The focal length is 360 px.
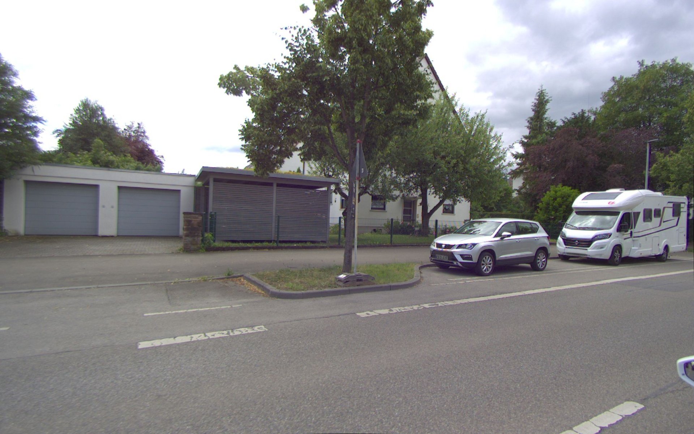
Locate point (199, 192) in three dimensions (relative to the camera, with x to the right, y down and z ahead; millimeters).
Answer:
(-6768, -1158, 16065)

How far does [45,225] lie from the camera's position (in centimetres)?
1386

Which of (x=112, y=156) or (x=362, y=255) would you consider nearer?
(x=362, y=255)

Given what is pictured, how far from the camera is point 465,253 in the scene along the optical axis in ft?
32.4

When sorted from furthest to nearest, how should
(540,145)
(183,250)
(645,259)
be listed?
1. (540,145)
2. (645,259)
3. (183,250)

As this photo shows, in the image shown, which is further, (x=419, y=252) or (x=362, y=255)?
(x=419, y=252)

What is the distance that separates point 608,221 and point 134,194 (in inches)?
748

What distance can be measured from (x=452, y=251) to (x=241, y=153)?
6.18 meters

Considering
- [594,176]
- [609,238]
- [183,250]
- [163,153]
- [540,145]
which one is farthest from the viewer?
[163,153]

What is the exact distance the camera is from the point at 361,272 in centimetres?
754

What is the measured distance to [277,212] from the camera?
12.8 m

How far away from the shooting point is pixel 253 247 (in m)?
12.2

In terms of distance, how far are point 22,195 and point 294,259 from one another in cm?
1134

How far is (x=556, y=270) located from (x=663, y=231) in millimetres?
8974

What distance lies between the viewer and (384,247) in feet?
46.1

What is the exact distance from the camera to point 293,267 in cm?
900

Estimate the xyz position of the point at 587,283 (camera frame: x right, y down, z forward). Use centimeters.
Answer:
(583, 150, 871)

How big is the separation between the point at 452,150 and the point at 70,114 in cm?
3104

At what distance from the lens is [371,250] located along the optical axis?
43.4ft

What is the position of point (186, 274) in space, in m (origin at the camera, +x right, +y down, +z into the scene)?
(-3.76, 1.21, 8.20)

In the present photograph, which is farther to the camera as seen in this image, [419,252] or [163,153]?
[163,153]

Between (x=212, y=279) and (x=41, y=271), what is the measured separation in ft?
11.9

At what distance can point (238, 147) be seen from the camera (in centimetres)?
881
